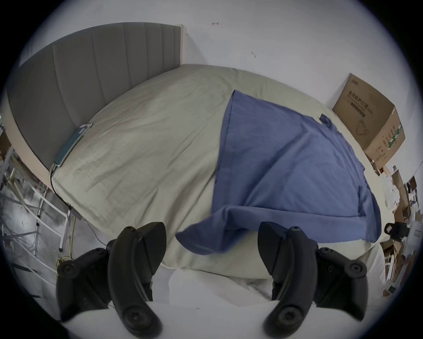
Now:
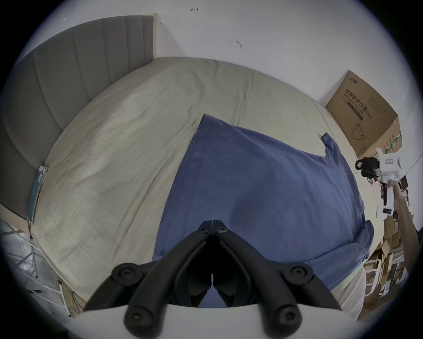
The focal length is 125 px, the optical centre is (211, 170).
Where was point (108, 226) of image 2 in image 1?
[165, 148]
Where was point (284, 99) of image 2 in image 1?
[293, 98]
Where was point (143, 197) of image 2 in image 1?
[198, 133]
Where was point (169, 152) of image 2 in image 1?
[214, 114]
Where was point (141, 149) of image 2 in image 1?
[193, 111]
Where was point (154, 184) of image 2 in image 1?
[206, 127]
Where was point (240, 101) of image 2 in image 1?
[258, 95]
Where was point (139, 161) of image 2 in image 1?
[192, 116]
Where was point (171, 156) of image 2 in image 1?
[216, 116]
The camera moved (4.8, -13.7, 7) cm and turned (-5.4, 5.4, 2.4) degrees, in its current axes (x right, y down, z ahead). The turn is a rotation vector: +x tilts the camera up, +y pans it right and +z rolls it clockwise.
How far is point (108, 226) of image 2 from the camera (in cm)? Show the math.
Match in image 1: (165, 148)
Lens distortion: too large to triangulate
Depth ≈ 13.2 cm
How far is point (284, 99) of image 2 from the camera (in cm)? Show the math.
Match in image 1: (293, 98)
Lens distortion: too large to triangulate
Depth ≈ 45.2 cm
